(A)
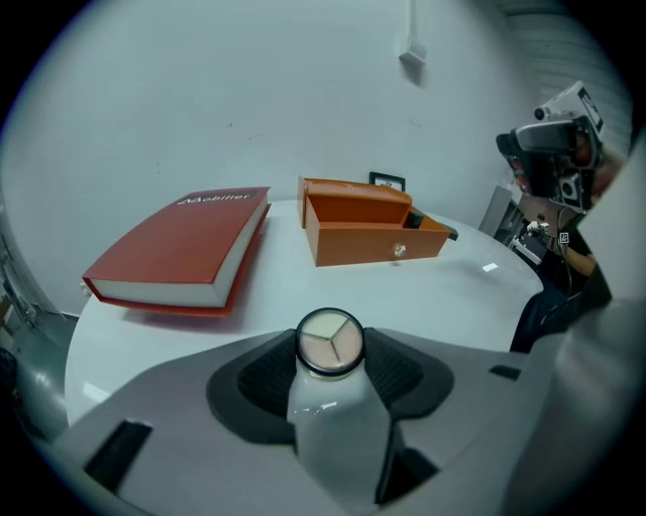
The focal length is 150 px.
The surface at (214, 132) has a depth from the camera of 0.285 m.
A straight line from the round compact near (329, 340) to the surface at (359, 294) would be 0.089 m long.
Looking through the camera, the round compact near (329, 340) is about 0.095 m away.
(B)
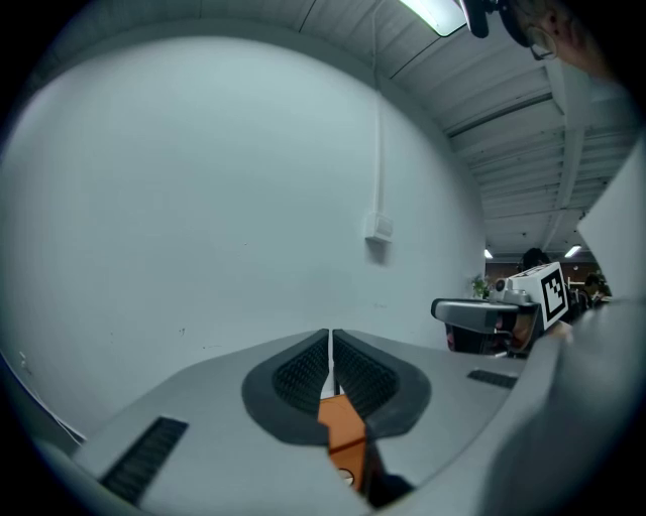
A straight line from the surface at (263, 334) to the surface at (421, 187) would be 0.921 m long.
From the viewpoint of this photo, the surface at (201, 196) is 0.294 m away.
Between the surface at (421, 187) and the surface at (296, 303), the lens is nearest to the surface at (296, 303).
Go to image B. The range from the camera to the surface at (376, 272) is 0.517 m.
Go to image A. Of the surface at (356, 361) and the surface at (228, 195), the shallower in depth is the surface at (356, 361).
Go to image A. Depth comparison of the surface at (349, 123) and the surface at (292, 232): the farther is the surface at (349, 123).
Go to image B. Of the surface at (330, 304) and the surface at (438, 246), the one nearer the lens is the surface at (330, 304).
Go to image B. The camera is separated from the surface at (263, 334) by 0.354 m.
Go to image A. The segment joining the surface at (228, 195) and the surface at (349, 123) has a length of 0.409 m.
